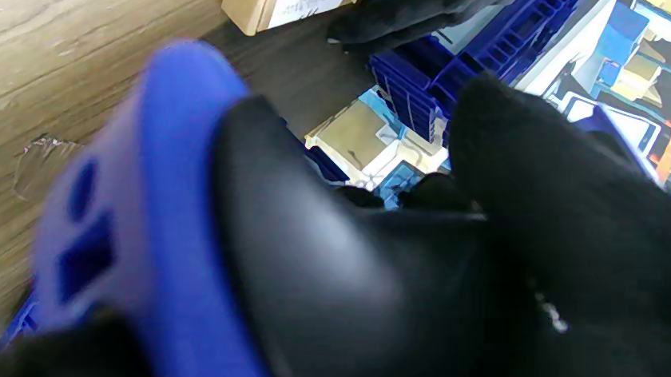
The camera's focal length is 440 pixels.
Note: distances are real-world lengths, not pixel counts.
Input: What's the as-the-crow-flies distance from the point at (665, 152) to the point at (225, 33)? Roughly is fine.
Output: 73cm
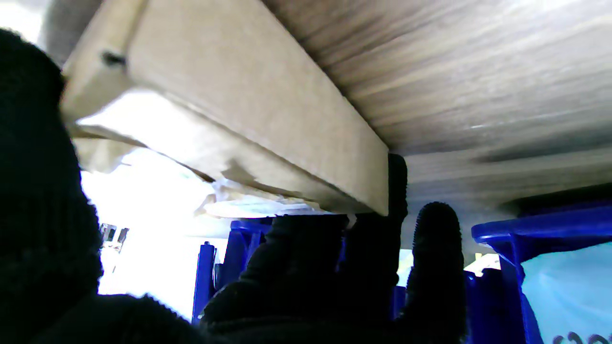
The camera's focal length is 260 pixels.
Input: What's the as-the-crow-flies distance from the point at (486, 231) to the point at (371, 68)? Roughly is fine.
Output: 15cm
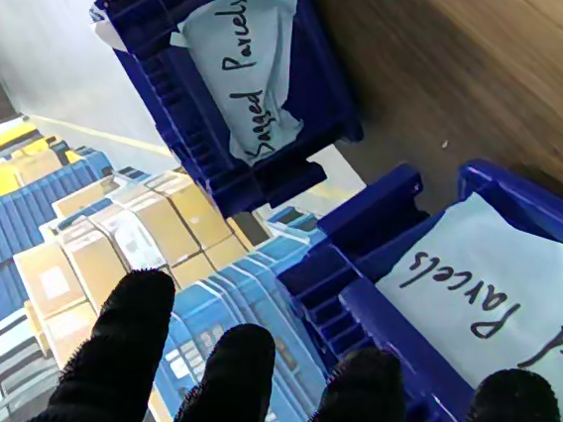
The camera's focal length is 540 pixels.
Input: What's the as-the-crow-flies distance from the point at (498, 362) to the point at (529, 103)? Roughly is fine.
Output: 12cm
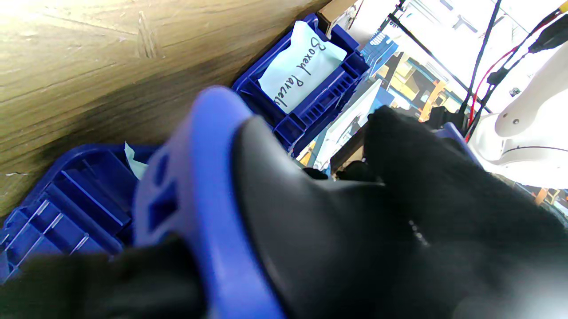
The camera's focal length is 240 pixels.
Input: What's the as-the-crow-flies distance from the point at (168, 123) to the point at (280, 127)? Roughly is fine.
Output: 16cm
